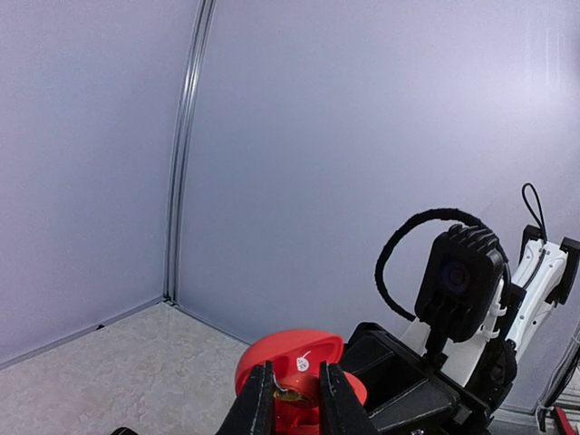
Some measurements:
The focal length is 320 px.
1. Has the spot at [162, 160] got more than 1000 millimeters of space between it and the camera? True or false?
false
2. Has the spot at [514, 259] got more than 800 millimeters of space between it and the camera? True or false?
false
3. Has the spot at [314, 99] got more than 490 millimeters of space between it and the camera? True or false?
true
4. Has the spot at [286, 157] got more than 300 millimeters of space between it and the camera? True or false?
true
